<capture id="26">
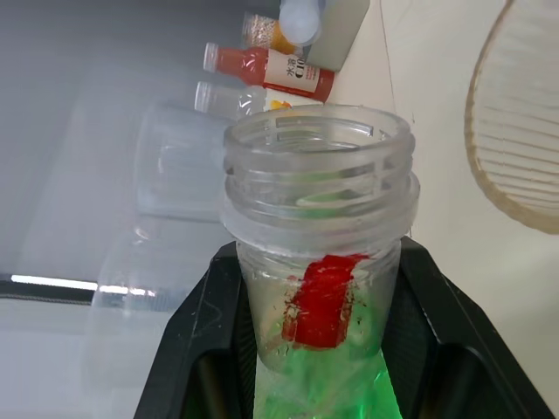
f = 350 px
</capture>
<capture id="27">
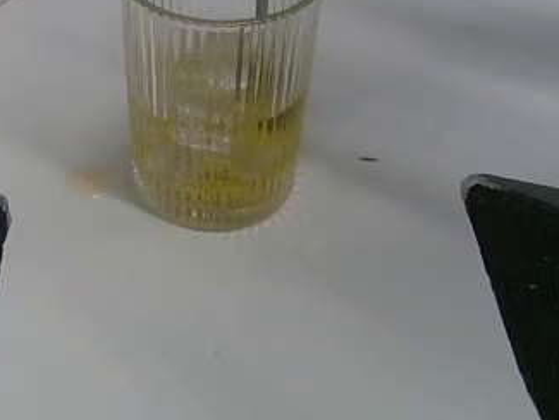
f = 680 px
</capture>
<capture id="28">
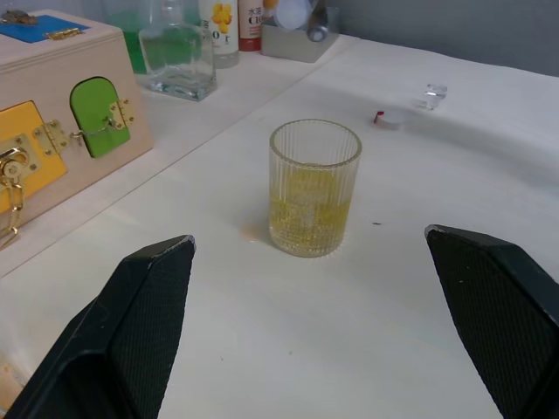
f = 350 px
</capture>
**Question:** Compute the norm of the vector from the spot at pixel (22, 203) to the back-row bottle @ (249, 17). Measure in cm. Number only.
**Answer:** 47.5

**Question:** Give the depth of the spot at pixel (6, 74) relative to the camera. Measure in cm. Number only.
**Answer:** 25.7

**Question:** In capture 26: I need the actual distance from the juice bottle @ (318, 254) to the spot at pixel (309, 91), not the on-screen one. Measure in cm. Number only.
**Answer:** 48.5

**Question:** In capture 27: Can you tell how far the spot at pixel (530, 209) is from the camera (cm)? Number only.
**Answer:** 9.1

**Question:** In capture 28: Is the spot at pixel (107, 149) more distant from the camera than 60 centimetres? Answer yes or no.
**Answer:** No.

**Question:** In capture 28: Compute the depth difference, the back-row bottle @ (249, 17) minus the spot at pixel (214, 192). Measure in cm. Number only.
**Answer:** 24.1

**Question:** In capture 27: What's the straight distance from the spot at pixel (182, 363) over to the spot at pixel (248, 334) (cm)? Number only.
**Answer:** 2.5

